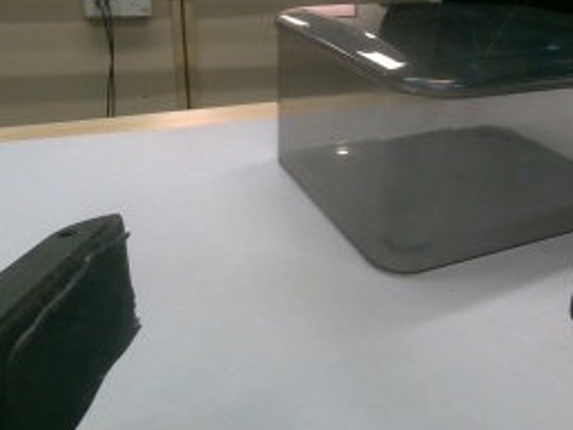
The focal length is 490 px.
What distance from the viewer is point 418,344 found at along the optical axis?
20.6 centimetres

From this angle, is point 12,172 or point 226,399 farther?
point 12,172

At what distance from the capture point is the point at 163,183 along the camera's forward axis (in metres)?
0.321

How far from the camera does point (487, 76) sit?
0.654 feet

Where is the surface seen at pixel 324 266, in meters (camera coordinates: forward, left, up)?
(0.251, -0.020, -0.026)

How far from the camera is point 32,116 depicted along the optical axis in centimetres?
135.4

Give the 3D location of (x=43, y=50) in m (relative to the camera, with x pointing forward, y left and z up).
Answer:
(1.280, 0.638, 0.434)

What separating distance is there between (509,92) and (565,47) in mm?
68

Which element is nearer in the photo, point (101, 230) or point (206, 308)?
point (101, 230)

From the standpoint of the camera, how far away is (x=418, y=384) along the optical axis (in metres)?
0.189

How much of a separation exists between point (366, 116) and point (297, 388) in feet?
0.414

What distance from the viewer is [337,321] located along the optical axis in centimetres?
21.7

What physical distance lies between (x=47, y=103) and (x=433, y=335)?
139.9 cm

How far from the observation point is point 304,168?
1.014 feet

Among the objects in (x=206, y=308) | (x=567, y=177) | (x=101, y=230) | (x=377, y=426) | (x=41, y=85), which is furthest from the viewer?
(x=41, y=85)

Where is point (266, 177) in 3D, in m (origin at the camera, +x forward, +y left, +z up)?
(0.334, 0.013, 0.026)

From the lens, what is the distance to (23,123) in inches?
53.33

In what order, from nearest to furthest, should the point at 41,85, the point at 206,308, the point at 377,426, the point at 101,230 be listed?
the point at 101,230
the point at 377,426
the point at 206,308
the point at 41,85

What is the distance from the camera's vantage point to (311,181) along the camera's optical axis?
0.303 metres

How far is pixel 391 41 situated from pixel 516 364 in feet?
0.524

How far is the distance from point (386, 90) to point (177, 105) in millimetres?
1395

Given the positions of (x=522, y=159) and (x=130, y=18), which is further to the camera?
(x=130, y=18)

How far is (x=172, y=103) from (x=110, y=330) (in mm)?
1508
